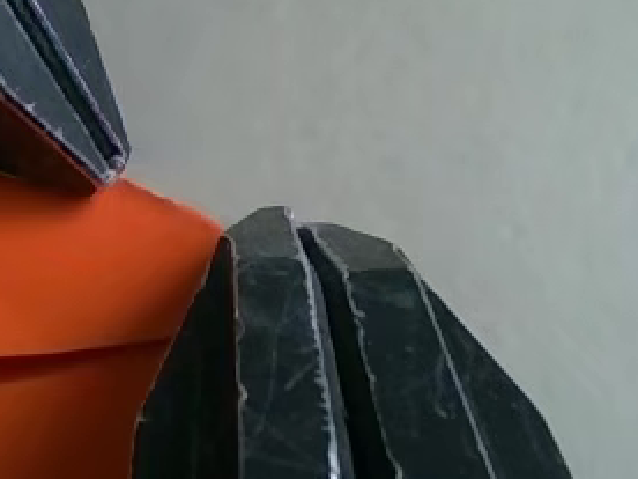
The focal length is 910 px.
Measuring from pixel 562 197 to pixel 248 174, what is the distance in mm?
40

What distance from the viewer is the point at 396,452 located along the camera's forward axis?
0.210 feet

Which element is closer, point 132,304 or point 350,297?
point 350,297

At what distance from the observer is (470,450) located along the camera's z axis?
6.6 centimetres

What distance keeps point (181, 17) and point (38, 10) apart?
30mm

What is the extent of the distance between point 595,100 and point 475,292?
3.6cm

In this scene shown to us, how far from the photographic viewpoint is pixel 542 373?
10.6 cm

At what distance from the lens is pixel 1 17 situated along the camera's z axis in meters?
0.092

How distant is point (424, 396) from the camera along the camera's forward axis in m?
0.069

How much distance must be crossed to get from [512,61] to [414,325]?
6.4 centimetres

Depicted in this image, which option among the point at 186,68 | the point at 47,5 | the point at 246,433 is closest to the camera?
the point at 246,433

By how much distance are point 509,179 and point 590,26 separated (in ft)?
0.102

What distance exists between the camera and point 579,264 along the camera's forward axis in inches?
4.48

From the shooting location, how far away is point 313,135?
0.386ft

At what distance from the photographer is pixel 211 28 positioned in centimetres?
12.3

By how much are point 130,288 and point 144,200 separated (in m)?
0.012

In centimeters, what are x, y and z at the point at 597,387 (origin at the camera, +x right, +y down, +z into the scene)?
(3.1, 1.6, 10.6)

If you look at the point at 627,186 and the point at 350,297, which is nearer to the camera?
the point at 350,297

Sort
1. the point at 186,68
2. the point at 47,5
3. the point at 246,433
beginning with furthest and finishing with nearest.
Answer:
the point at 186,68
the point at 47,5
the point at 246,433

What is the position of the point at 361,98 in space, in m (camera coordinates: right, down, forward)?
(0.006, -0.019, 0.121)

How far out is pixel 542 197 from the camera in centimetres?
11.8

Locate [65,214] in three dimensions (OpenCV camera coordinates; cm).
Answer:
(-3.0, -0.3, 10.5)

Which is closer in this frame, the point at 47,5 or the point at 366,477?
the point at 366,477
